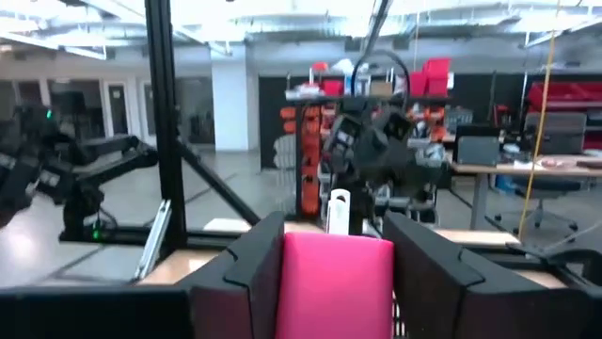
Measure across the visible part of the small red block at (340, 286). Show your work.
Real size ≈ 2.8 cm
Edges: (280, 285), (392, 287)
Size in pixels = sqrt((392 - 280)^2 + (287 - 285)^2) = 112 px
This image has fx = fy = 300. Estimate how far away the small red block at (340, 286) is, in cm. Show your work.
Distance = focal length * real size / size in pixels = 300 * 2.8 / 112 = 7.5 cm
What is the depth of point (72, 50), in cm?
447.1
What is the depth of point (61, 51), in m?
4.476
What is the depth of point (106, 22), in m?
4.329
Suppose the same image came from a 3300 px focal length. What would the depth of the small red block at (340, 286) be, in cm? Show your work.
Distance = focal length * real size / size in pixels = 3300 * 2.8 / 112 = 82.5 cm
